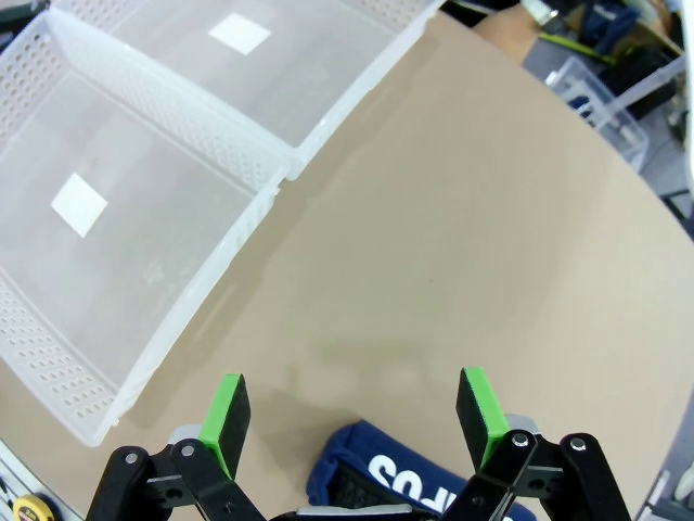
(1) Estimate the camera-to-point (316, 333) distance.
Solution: 11.2 in
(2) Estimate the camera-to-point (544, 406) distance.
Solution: 11.9 in
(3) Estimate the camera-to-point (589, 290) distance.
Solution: 12.9 in
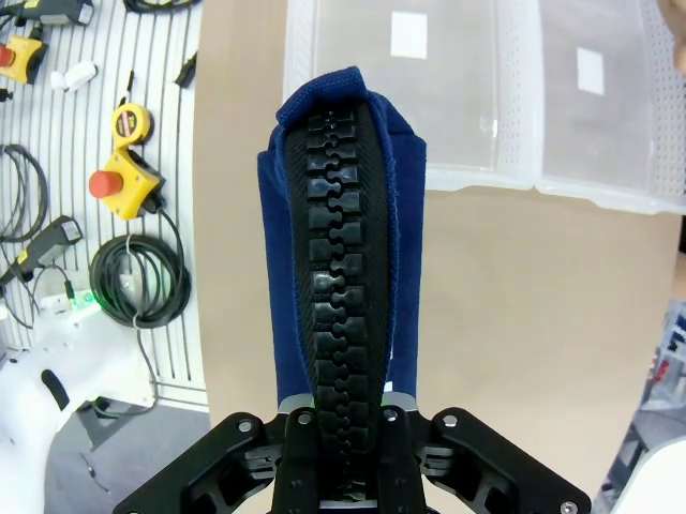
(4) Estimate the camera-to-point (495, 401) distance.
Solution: 16.9 in
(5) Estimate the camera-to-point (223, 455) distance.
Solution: 4.0 in
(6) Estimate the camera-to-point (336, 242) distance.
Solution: 3.8 in
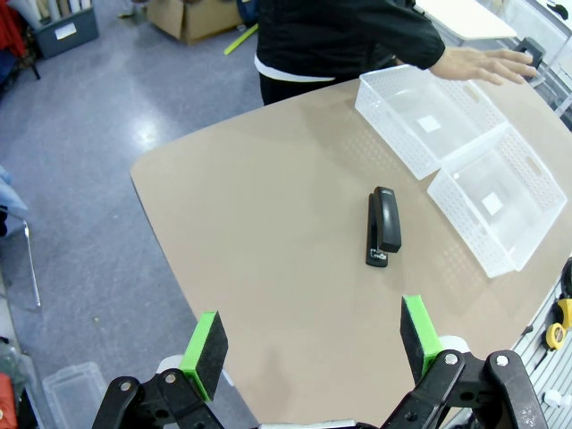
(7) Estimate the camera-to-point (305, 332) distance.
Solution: 15.9 in
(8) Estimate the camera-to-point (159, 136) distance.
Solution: 63.3 in
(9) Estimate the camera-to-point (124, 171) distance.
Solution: 58.5 in
